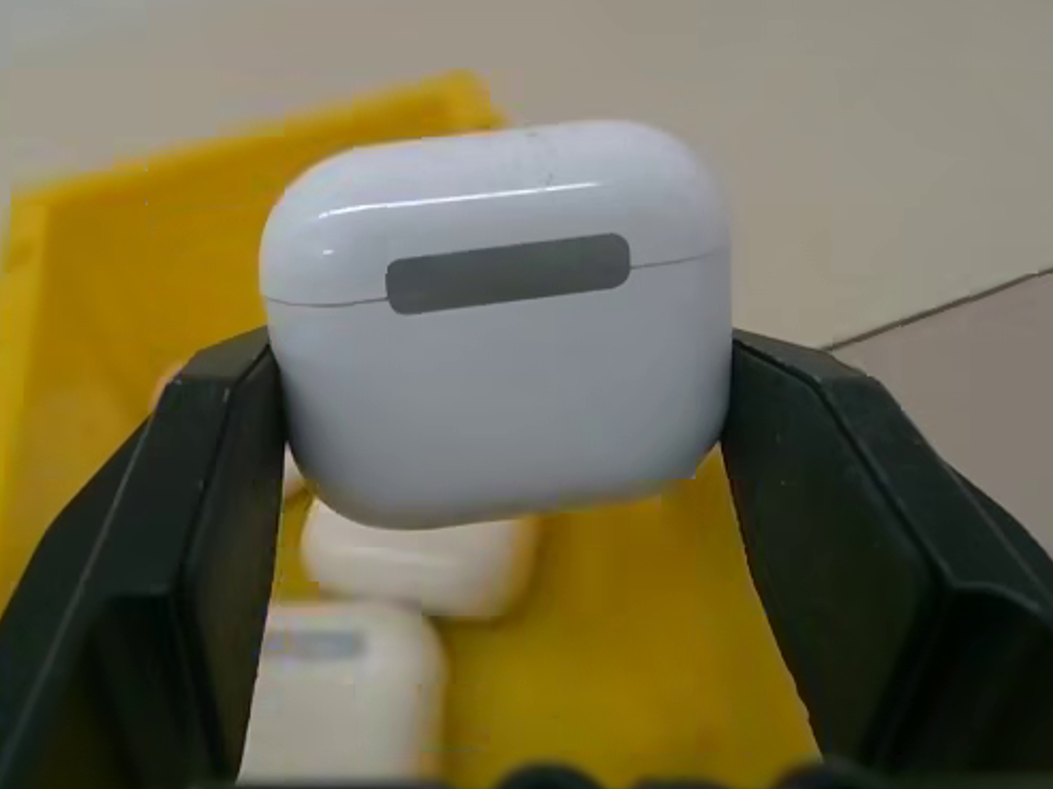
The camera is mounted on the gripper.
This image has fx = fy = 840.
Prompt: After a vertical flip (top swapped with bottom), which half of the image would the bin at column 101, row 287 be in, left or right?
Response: Left

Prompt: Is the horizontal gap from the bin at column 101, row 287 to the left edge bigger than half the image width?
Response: No

